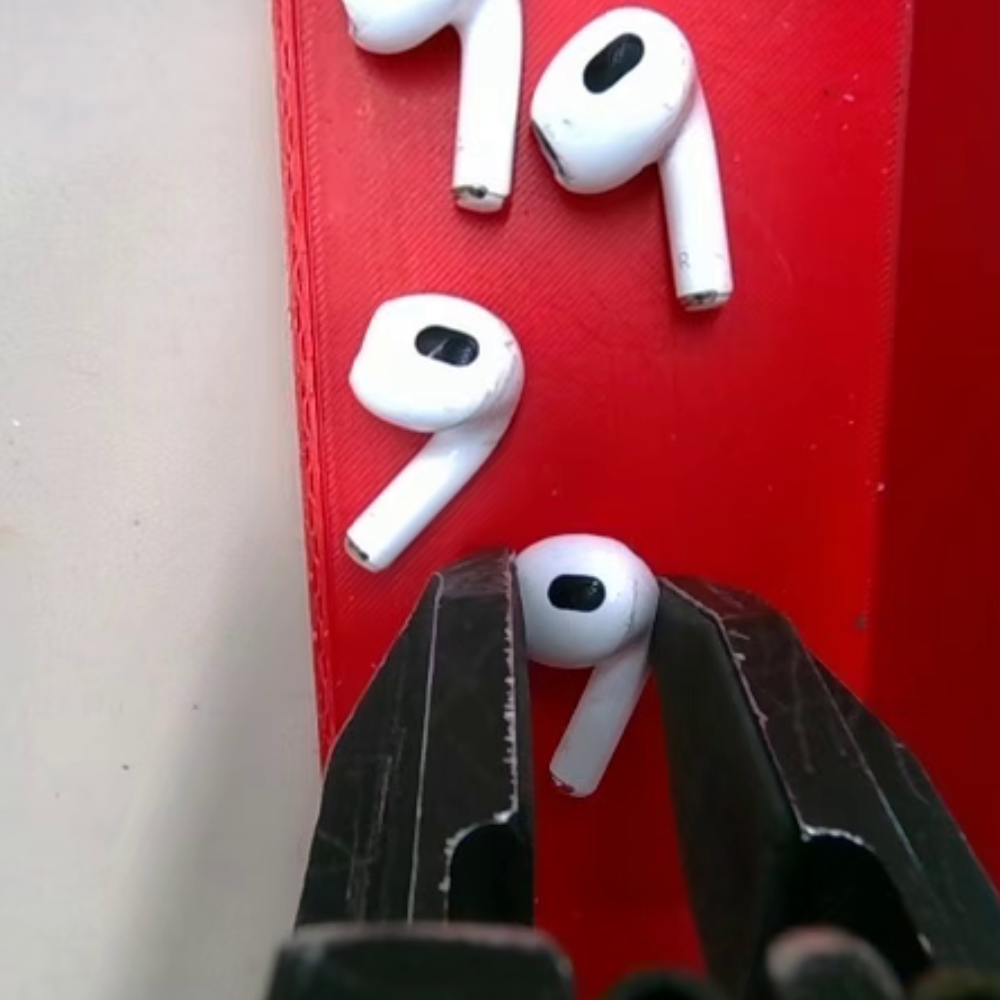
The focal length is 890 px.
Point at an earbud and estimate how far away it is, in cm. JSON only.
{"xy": [620, 106], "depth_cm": 9.6}
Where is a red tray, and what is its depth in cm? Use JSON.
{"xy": [841, 444], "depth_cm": 12.0}
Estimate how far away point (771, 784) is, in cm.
6.5
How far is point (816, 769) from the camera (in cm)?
6.6
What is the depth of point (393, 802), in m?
0.063
